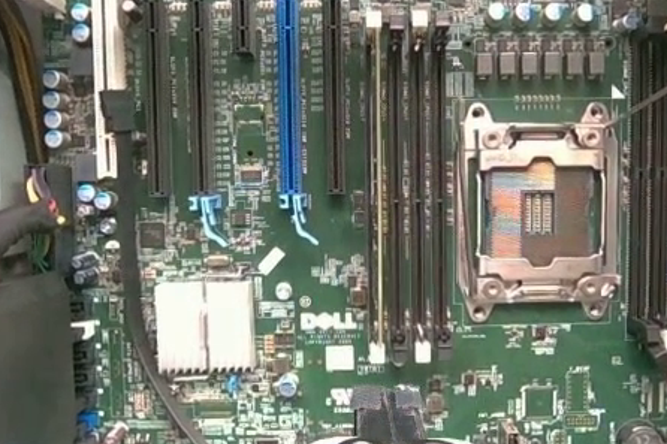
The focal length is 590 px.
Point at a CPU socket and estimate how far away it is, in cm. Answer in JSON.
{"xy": [539, 183], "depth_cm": 27.7}
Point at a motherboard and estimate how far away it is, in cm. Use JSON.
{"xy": [409, 181], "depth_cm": 27.8}
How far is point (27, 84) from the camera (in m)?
0.26
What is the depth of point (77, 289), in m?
0.28
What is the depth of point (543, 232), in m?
0.28
